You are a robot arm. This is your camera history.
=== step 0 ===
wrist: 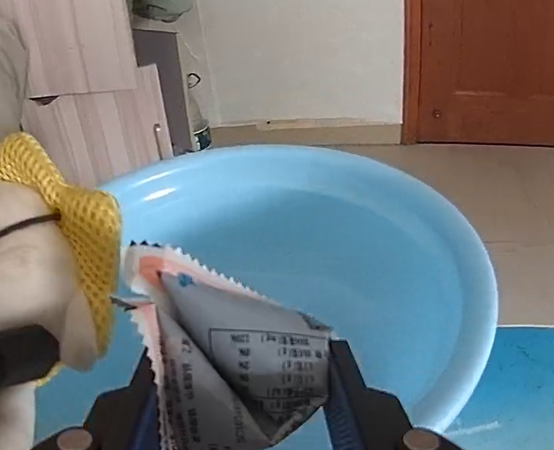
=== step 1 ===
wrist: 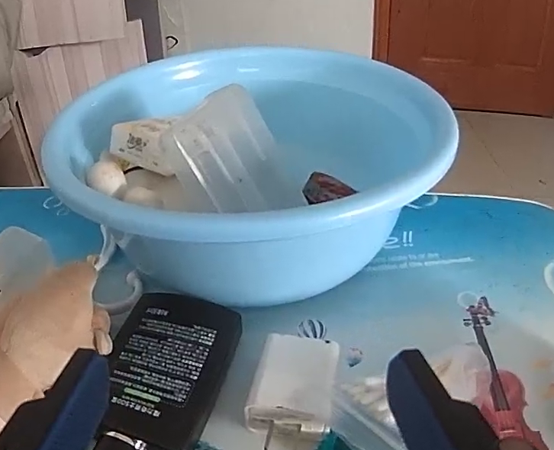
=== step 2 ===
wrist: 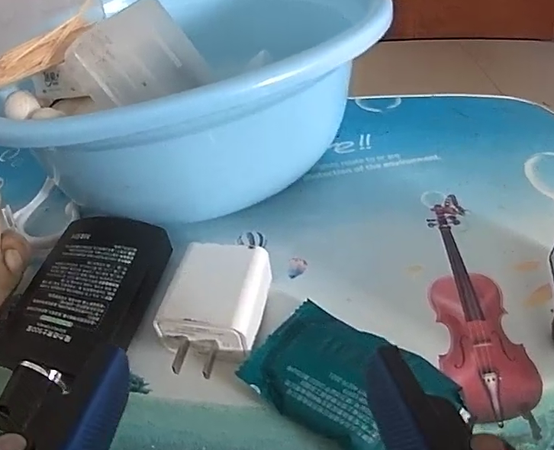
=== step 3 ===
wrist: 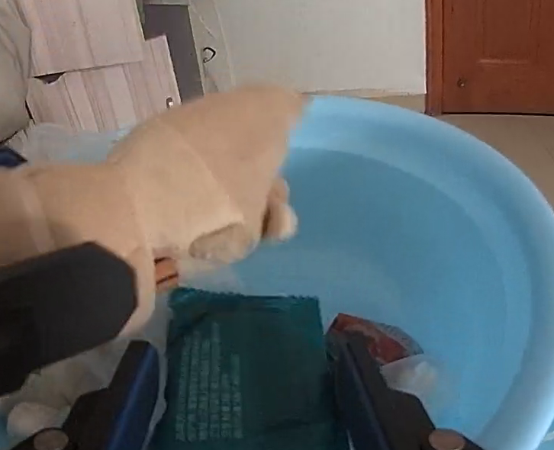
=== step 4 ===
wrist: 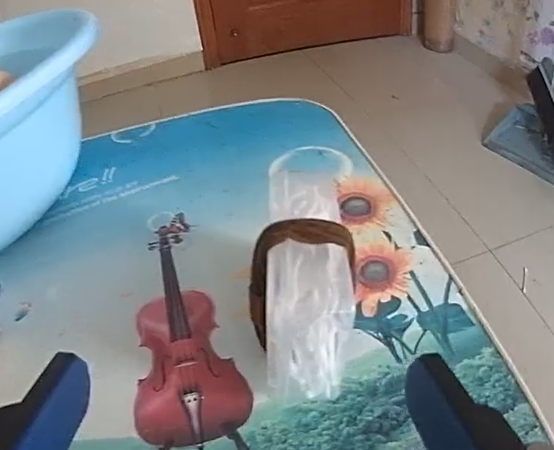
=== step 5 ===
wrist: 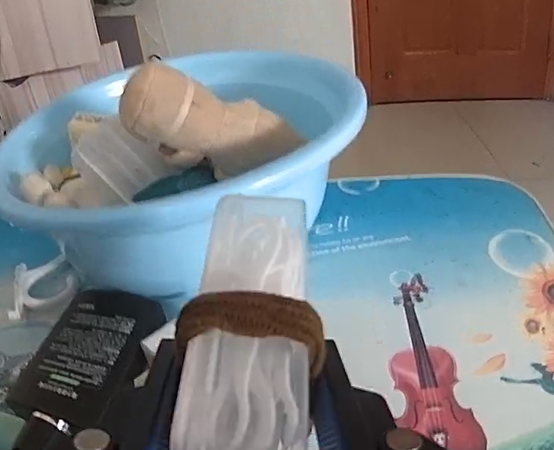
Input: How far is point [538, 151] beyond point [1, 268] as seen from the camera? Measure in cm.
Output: 107.7 cm more distance.
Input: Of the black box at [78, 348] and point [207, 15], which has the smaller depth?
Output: That would be the black box at [78, 348].
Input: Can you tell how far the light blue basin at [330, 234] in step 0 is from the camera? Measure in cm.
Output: I'd say 30.4 cm.
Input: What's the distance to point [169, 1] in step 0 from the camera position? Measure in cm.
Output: Roughly 110.9 cm from the viewpoint.
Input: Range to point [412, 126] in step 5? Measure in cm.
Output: 158.7 cm.
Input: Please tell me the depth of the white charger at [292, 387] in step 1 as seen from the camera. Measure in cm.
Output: Estimated at 19.8 cm.
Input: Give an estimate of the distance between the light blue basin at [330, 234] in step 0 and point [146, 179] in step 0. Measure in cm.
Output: 12.7 cm
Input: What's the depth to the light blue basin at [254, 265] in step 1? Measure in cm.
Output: I'd say 22.1 cm.
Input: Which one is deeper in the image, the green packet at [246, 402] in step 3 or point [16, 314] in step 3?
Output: The green packet at [246, 402] in step 3 is farther.
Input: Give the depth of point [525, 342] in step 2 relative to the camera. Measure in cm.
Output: That's 17.4 cm.
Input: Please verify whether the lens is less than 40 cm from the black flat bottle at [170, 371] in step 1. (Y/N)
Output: Y.
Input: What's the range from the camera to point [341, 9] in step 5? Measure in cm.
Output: It's roughly 152.4 cm from the lens.
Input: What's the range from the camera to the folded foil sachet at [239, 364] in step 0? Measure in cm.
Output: Depth: 10.5 cm.
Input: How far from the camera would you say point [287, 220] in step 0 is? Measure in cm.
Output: About 31.5 cm from the camera.
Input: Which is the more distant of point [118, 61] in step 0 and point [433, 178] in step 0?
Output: Point [433, 178] in step 0, it's more distant.
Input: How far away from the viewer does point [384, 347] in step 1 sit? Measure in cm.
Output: 24.6 cm, roughly.
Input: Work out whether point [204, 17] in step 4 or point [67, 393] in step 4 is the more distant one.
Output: Point [204, 17] in step 4 is further away.
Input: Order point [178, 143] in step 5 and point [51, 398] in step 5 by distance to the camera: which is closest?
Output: The nearer one is point [51, 398] in step 5.
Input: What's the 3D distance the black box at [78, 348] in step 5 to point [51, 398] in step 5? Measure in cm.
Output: The distance is about 3.3 cm.
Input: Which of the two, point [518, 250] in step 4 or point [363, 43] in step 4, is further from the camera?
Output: Farther: point [363, 43] in step 4
